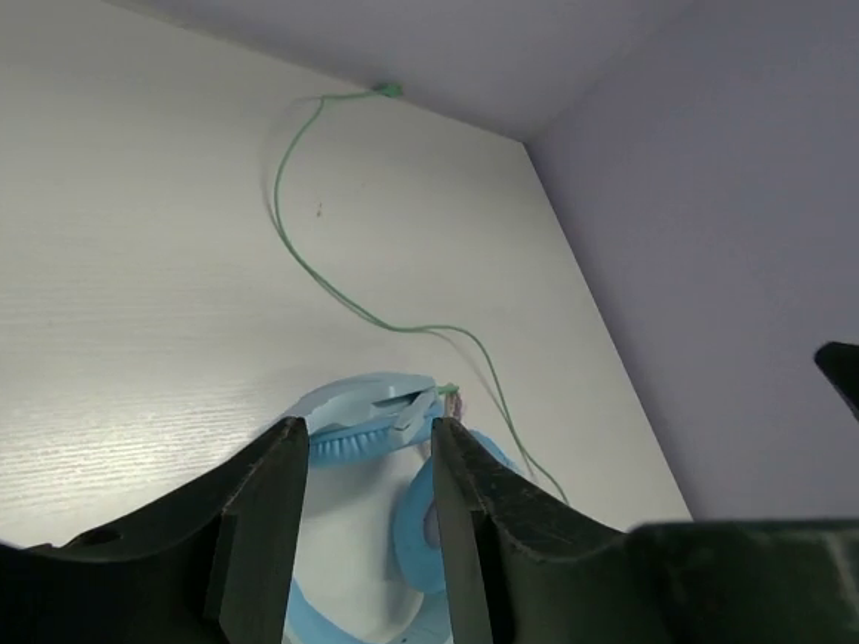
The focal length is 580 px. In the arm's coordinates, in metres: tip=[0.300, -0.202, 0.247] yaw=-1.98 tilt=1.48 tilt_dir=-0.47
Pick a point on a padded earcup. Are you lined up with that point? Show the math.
Padded earcup: pixel (419, 558)
Spot straight below the gripper: (114, 586)
Error right in the image ≈ 0.188 m
Error up in the image ≈ 0.037 m
Image right, in the arm's axes = (cos(yaw), sin(yaw)) = (cos(-1.98), sin(-1.98)) = (-0.398, -0.917)
Image up, in the arm's axes = (-sin(yaw), cos(yaw)) = (0.917, -0.398)
Move = error right × image right + error up × image up = 0.188 × (-0.398, -0.917) + 0.037 × (0.917, -0.398) = (-0.041, -0.187) m
Goal = tip + move = (0.300, -0.202) + (-0.041, -0.187) = (0.259, -0.389) m
Length of the move = √((-0.041)² + (-0.187)²) = 0.191 m
Lined up (within 0.02 m)? 0.191 ≥ 0.02, so no
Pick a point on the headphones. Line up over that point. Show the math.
Headphones: pixel (363, 418)
Spot straight below the gripper: (114, 586)
Error right in the image ≈ 0.107 m
Error up in the image ≈ 0.103 m
Image right, in the arm's axes = (cos(yaw), sin(yaw)) = (cos(-1.98), sin(-1.98)) = (-0.398, -0.917)
Image up, in the arm's axes = (-sin(yaw), cos(yaw)) = (0.917, -0.398)
Move = error right × image right + error up × image up = 0.107 × (-0.398, -0.917) + 0.103 × (0.917, -0.398) = (0.052, -0.139) m
Goal = tip + move = (0.300, -0.202) + (0.052, -0.139) = (0.352, -0.341) m
Length of the move = √(0.052² + (-0.139)²) = 0.148 m
Lined up before the move (within 0.02 m)? 0.148 ≥ 0.02, so no
